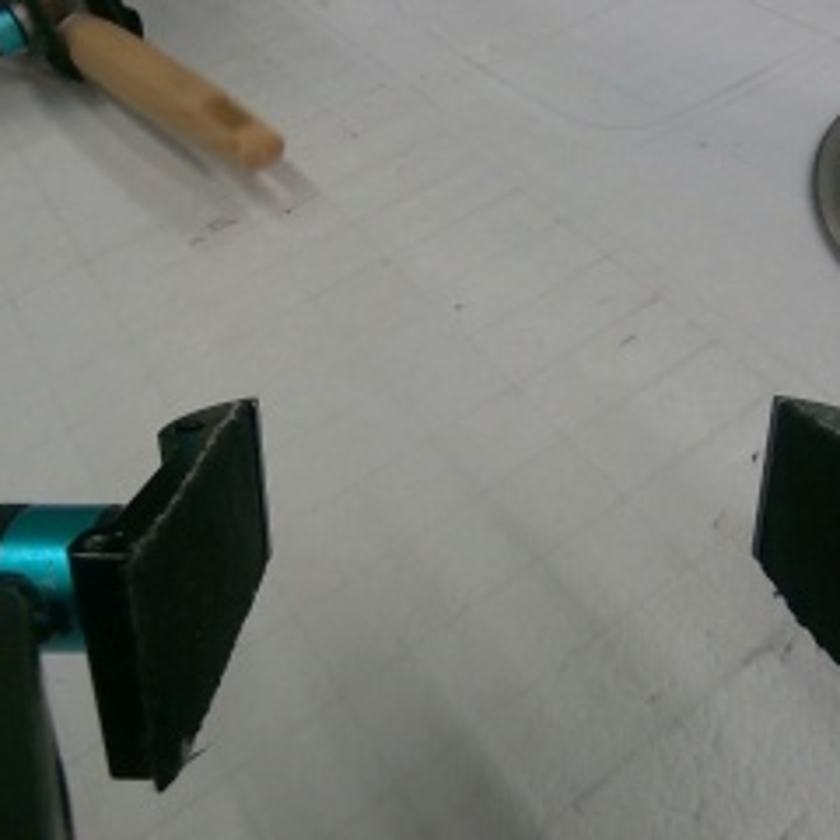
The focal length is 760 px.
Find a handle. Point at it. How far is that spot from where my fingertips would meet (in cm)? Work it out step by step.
Where the fingertips would meet: pixel (493, 463), depth ≈ 11.2 cm
Handle: pixel (159, 89), depth ≈ 24.0 cm
Ahead = object depth − fingertip depth = 24.0 − 11.2 = 12.8 cm
Right of the fingertips ≈ -9.5 cm
Down from the fingertips ≈ -11.1 cm
Straight-line distance = √(ahead² + right² + down²) = √(12.8² + (-9.5)² + (-11.1)²) = 19.4 cm
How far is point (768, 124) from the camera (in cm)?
23.6
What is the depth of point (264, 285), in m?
0.215
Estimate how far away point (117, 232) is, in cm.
23.6
